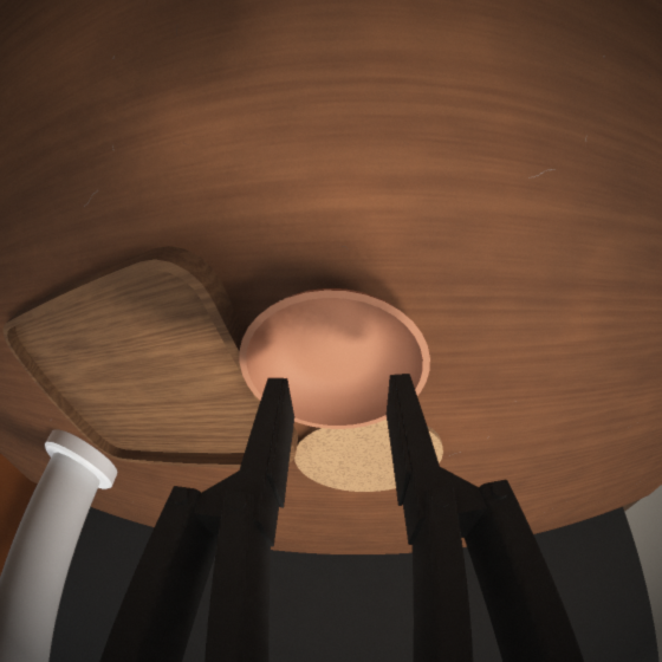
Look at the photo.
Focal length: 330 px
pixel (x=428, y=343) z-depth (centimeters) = 14.8
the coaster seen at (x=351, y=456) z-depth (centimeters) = 20.6
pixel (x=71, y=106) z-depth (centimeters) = 8.1
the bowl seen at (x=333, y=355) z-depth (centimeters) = 15.0
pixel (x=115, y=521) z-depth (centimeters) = 50.1
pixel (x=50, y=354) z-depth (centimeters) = 16.8
